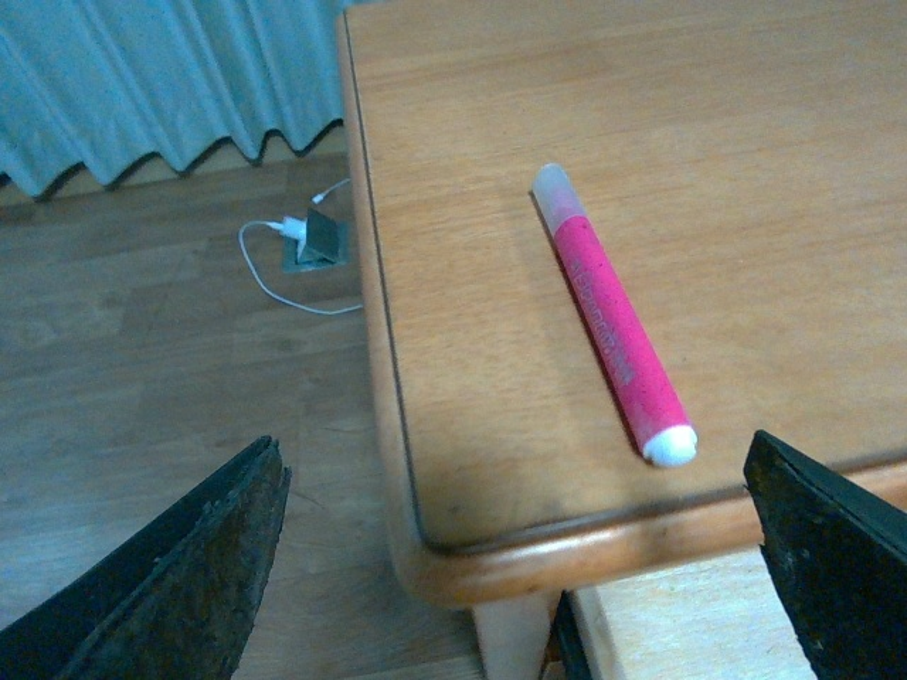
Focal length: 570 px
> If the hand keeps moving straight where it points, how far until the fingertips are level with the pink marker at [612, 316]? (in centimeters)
8.5
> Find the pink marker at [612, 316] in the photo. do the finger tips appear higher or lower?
lower
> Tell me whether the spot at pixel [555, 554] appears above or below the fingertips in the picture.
below
